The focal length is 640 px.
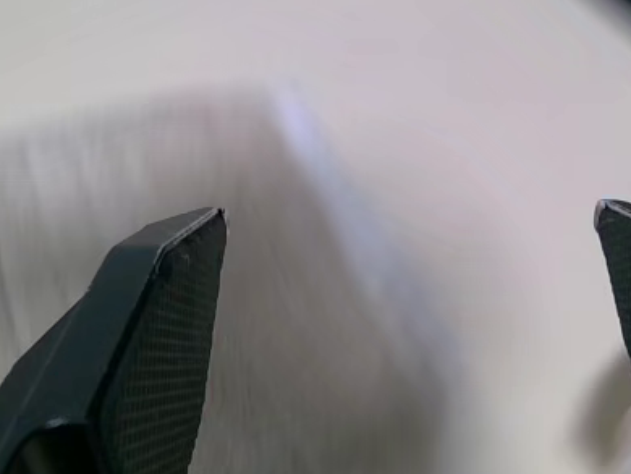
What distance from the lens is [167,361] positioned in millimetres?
77

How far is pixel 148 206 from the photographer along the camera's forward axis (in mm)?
217

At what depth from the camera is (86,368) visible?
0.212 feet

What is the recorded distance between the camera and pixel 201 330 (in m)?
0.09

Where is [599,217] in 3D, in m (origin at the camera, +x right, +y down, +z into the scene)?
(0.047, -0.003, 0.104)

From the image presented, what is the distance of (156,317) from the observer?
73mm

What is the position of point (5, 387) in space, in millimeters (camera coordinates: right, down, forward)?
(-30, 15, 65)

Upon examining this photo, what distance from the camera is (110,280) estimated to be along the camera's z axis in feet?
0.24

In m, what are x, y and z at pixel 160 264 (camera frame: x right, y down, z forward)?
(-0.018, 0.003, 0.078)

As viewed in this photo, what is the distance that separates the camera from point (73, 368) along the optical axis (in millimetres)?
65

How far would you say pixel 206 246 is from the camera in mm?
95

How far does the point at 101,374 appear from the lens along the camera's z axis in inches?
2.51
